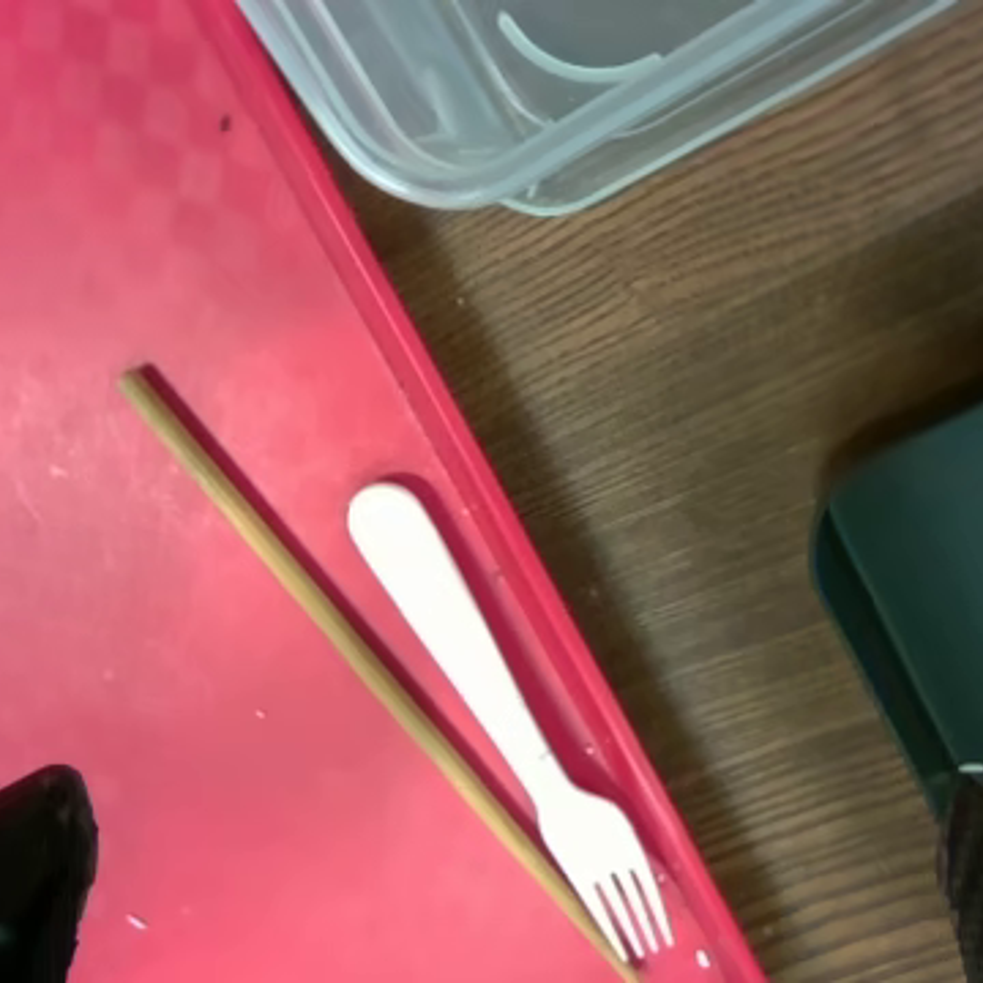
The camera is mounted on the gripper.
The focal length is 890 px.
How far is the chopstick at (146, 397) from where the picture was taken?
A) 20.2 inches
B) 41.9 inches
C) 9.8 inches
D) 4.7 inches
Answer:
C)
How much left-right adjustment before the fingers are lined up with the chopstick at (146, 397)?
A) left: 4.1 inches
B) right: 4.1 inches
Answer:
A)
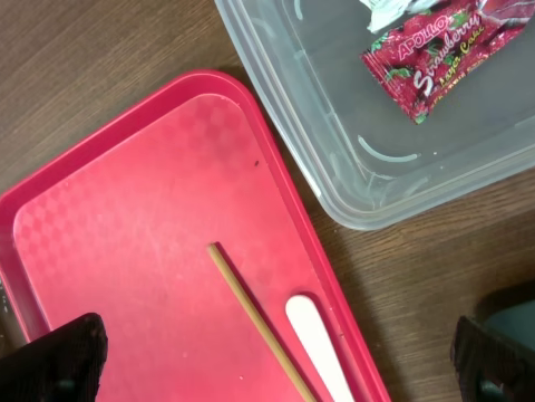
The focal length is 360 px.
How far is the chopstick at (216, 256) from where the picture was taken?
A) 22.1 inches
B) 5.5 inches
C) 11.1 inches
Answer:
C)
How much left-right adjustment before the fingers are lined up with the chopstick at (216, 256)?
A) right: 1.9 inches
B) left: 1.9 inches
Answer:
B)
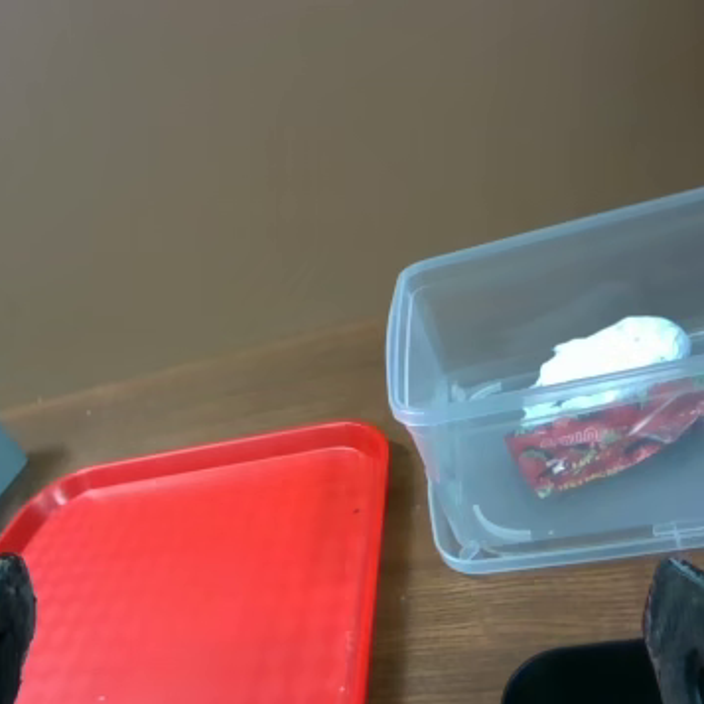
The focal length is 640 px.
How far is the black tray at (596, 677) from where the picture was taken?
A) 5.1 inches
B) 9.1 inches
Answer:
B)
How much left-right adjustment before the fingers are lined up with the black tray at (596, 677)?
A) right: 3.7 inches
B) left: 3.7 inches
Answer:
A)
